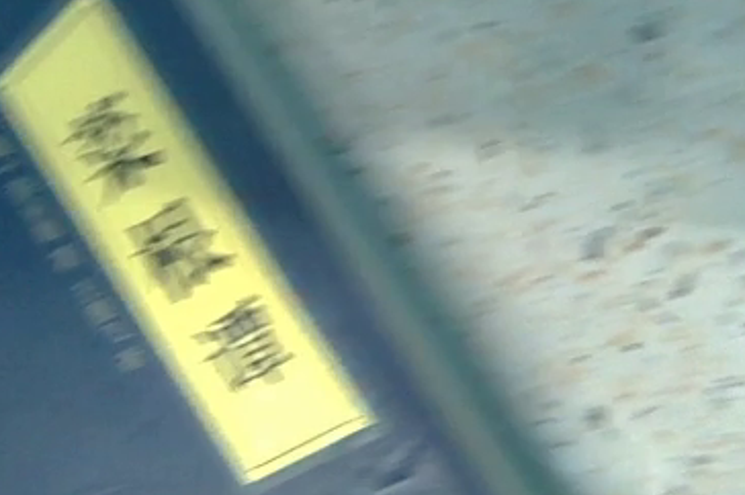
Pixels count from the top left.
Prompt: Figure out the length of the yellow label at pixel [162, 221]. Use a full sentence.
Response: Along its longest axis, the yellow label at pixel [162, 221] measures 9.3 centimetres.

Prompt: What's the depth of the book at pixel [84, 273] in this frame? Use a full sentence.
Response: The book at pixel [84, 273] has a depth from the camera of 15.6 centimetres.

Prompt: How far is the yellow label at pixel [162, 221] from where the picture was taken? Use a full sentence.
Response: The yellow label at pixel [162, 221] appears at a camera distance of 14.7 centimetres.

